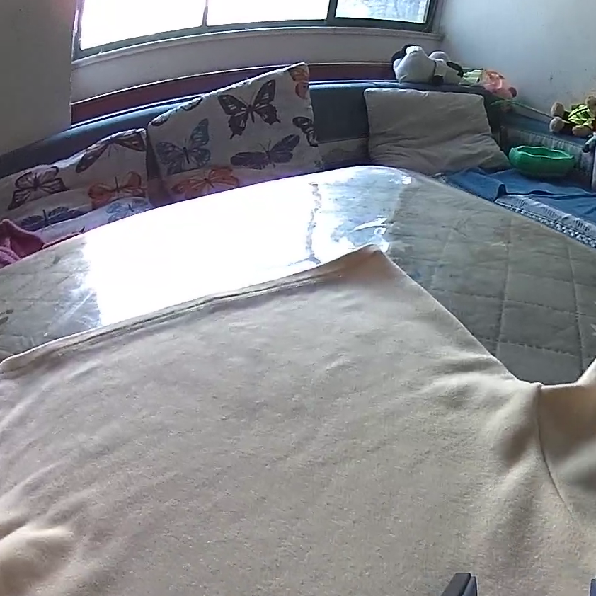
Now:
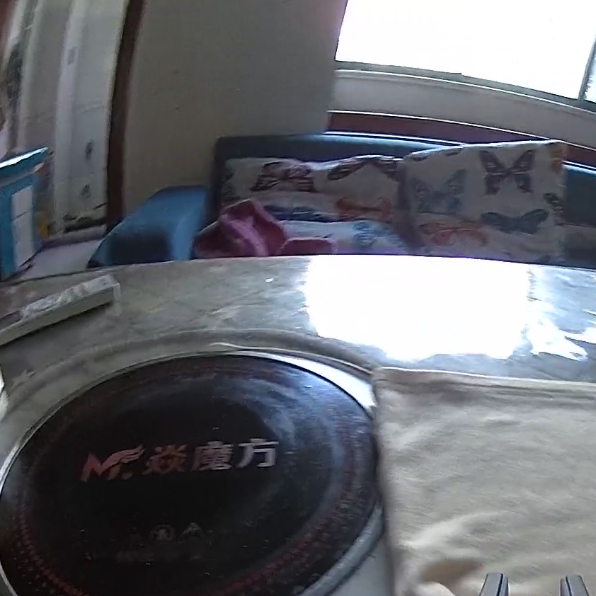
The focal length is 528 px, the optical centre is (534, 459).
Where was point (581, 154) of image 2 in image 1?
[331, 71]
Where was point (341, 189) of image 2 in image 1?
[90, 178]
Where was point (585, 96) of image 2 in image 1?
[334, 14]
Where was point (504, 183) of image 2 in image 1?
[249, 121]
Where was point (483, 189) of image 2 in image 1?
[229, 132]
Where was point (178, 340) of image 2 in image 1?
out of view
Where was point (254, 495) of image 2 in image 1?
out of view
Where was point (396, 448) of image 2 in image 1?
out of view
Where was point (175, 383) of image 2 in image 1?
out of view
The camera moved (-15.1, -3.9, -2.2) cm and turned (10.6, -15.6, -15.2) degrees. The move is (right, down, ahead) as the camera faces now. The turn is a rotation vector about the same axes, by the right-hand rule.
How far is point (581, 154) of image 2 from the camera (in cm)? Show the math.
Match in image 1: (331, 71)
Lens distortion: too large to triangulate
Depth ≈ 236.8 cm
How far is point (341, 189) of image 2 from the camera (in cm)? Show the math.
Match in image 1: (90, 178)
Lens distortion: too large to triangulate
Depth ≈ 145.4 cm
